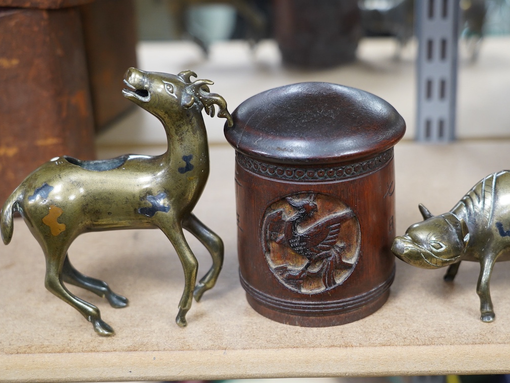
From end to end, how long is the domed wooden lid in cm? 10.9 cm
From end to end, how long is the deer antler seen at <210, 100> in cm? 3.6 cm
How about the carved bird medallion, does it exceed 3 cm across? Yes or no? yes
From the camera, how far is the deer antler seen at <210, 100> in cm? 67.0 cm
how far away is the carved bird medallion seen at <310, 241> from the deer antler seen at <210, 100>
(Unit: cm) 10.7 cm
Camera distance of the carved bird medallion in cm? 66.5 cm
